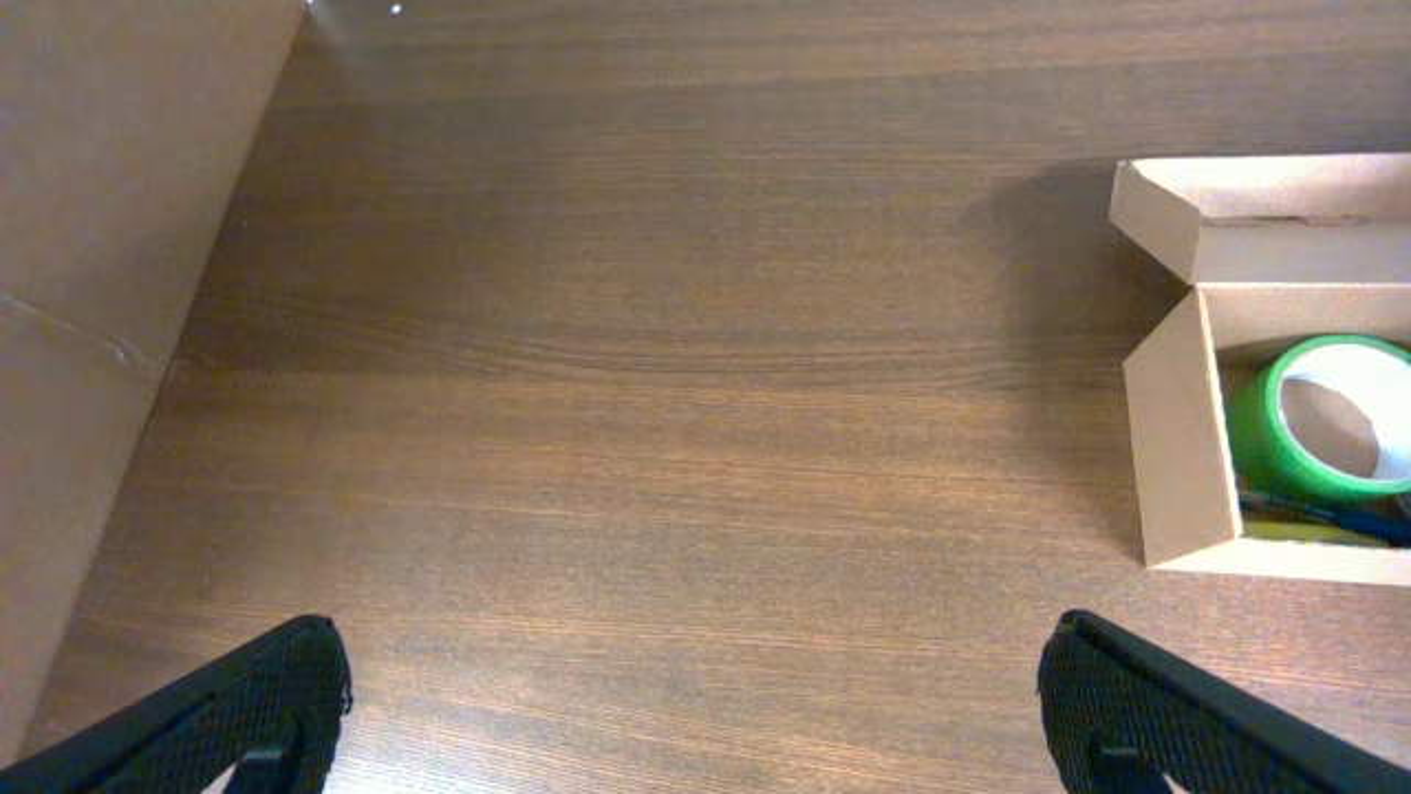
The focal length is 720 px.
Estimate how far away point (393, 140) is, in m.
0.645
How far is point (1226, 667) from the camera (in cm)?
39.3
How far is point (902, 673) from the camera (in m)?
0.419
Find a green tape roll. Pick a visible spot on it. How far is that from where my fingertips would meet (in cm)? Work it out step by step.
Where the fingertips would meet: pixel (701, 652), depth ≈ 9.5 cm
Green tape roll: pixel (1354, 365), depth ≈ 40.5 cm
Forward = object depth - fingertip depth = 40.5 - 9.5 = 31.0 cm
Right of the fingertips ≈ 37.1 cm
Down from the fingertips ≈ -5.3 cm
Distance = √(forward² + right² + down²) = √(31.0² + 37.1² + (-5.3)²) = 48.6 cm
